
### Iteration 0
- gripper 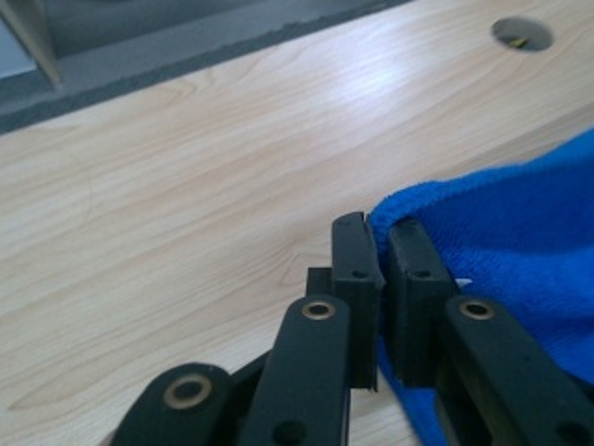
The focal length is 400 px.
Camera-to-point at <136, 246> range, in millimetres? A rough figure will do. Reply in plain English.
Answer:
In this image, the depth of the point at <136, 246> is roughly 225 mm.
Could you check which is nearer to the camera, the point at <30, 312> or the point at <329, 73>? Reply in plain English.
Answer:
When the point at <30, 312> and the point at <329, 73> are compared by distance to the camera, the closer is the point at <30, 312>.
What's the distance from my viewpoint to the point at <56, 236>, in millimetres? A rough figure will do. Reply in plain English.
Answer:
The z-distance from the camera to the point at <56, 236> is 233 mm.
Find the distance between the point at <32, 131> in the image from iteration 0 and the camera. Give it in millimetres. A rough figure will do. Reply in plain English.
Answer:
The point at <32, 131> in the image from iteration 0 appears at a camera distance of 282 mm.
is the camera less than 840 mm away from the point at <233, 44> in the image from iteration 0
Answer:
nope

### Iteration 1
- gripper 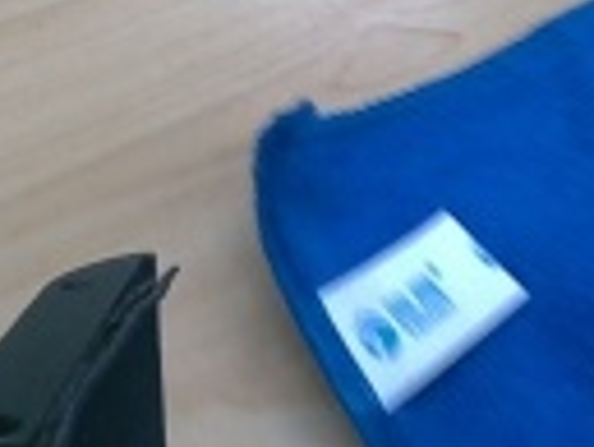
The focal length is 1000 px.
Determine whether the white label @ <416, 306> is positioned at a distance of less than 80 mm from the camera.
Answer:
nope
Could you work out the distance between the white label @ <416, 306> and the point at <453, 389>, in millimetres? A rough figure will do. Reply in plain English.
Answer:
The straight-line distance between the white label @ <416, 306> and the point at <453, 389> is 16 mm.
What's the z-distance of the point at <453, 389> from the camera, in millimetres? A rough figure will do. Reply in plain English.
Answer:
Along the camera's viewing axis, the point at <453, 389> is 165 mm out.

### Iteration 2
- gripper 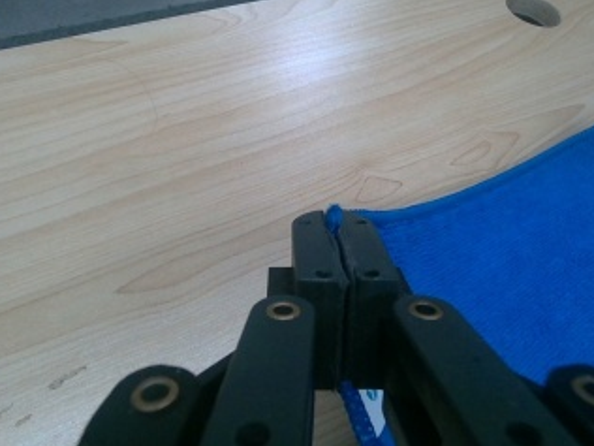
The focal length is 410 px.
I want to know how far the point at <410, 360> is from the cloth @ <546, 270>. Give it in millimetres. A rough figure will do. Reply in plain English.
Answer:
Measured point to point, the point at <410, 360> and the cloth @ <546, 270> are 179 mm apart.
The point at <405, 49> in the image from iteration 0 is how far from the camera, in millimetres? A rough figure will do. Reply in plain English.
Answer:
The distance between the lens and the point at <405, 49> in the image from iteration 0 is 306 mm.

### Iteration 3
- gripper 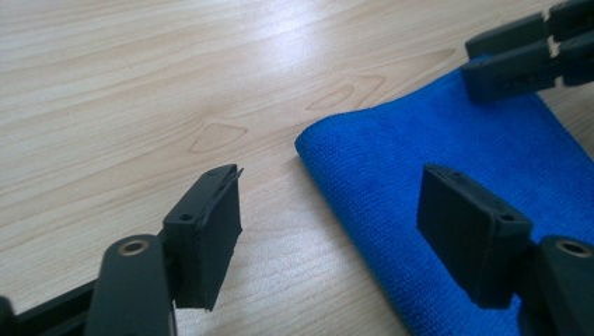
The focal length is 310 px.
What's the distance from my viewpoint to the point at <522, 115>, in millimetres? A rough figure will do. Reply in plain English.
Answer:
The z-distance from the camera to the point at <522, 115> is 183 mm.
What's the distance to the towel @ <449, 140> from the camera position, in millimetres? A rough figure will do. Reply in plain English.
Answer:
The towel @ <449, 140> appears at a camera distance of 169 mm.
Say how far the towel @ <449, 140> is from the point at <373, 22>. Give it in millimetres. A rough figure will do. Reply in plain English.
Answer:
Measured in 3D, the distance from the towel @ <449, 140> to the point at <373, 22> is 116 mm.
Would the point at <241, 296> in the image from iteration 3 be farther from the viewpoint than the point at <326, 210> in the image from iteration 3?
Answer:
nope
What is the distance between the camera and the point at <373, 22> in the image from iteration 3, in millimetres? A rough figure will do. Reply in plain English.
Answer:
Relative to the camera, the point at <373, 22> in the image from iteration 3 sits at a depth of 229 mm.
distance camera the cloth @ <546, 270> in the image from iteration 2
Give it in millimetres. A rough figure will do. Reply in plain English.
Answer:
The distance from the camera to the cloth @ <546, 270> in the image from iteration 2 comes out to 209 mm.
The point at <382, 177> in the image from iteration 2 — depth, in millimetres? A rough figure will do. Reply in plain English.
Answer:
The depth of the point at <382, 177> in the image from iteration 2 is 231 mm.
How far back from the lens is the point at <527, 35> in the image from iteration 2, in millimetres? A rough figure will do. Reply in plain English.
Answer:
The estimated depth of the point at <527, 35> in the image from iteration 2 from the camera is 336 mm.
